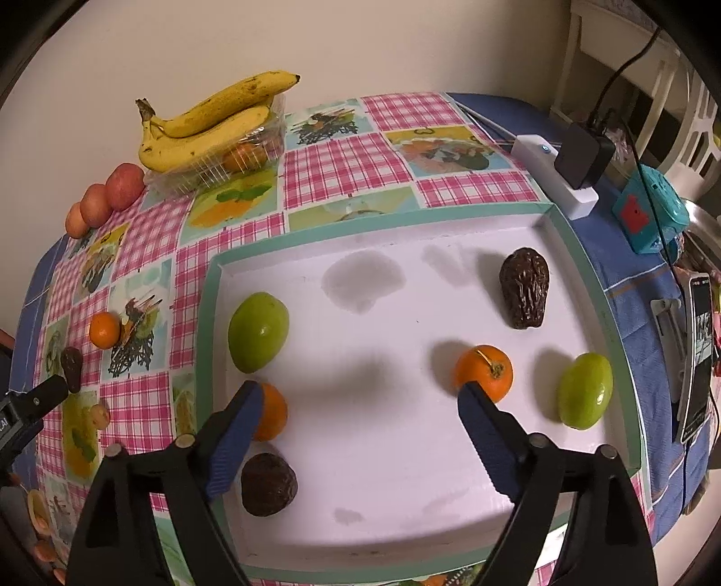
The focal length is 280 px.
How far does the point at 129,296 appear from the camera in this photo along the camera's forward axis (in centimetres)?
22.7

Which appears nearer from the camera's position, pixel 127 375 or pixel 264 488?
pixel 264 488

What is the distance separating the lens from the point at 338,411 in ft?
0.54

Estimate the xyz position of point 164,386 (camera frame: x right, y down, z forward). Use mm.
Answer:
(-165, 64, 185)

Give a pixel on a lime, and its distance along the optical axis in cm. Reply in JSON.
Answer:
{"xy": [586, 391], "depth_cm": 11.9}

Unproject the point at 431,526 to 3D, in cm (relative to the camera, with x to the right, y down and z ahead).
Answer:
(4.4, 13.5, 12.9)

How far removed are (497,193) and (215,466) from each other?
0.923 feet

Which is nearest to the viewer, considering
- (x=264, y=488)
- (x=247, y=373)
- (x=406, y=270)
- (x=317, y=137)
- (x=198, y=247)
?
(x=264, y=488)

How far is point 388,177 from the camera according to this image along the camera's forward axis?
0.780 ft

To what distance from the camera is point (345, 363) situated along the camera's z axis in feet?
0.58

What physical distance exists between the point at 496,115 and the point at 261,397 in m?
0.46

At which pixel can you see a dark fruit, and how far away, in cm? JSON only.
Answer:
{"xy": [268, 485], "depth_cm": 12.5}

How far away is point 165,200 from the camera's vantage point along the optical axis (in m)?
0.29

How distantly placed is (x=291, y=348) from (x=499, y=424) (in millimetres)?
143

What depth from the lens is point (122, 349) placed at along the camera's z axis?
0.20 metres

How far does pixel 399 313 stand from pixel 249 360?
4.08 inches

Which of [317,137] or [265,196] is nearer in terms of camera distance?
[265,196]

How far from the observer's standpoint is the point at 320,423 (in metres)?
0.16

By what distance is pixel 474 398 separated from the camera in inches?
3.67
